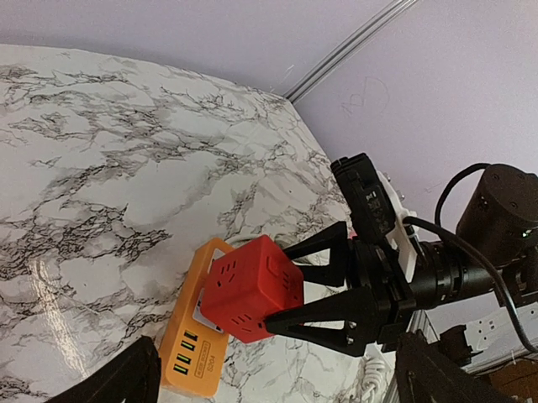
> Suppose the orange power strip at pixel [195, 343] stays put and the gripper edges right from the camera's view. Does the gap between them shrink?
no
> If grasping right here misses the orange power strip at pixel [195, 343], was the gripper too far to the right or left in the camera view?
right
